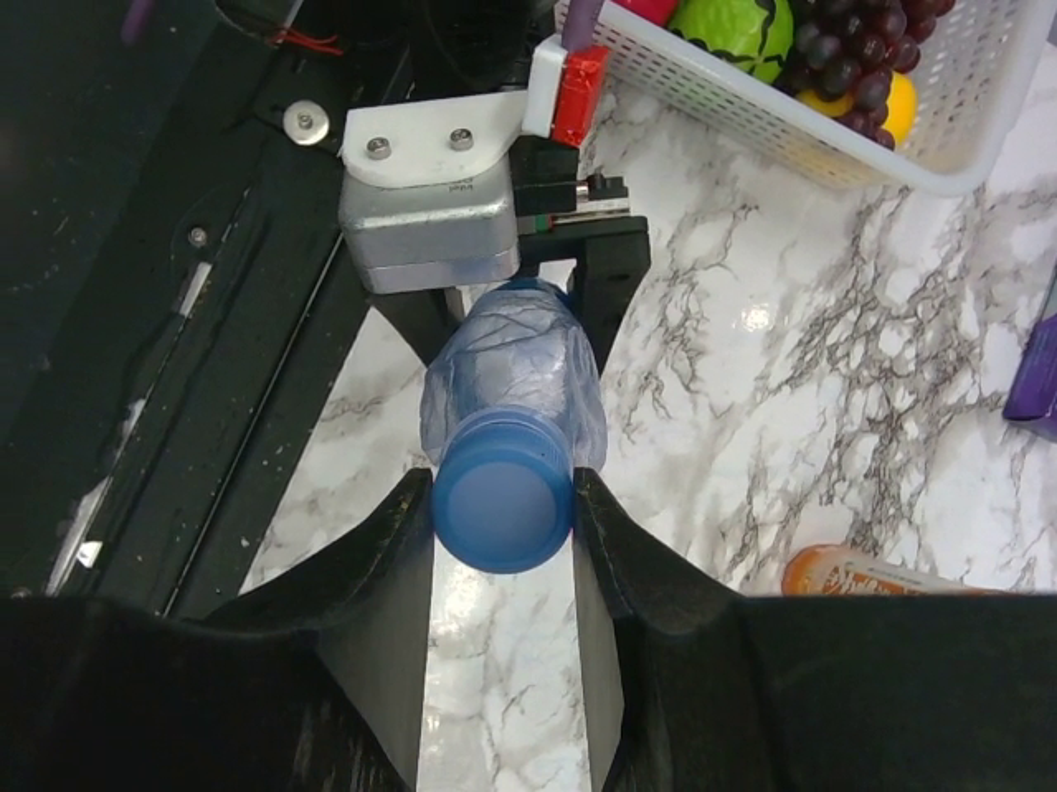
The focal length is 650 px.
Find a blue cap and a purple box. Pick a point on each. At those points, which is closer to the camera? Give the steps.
Blue cap: pixel (504, 477), depth: about 13.3 cm
Purple box: pixel (1033, 396), depth: about 48.6 cm
Depths: 13.3 < 48.6
Closer to the camera: blue cap
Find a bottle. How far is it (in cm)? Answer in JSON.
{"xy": [512, 416], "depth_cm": 14.9}
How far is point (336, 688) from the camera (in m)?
0.072
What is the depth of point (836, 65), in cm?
38.6
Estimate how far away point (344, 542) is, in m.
0.098
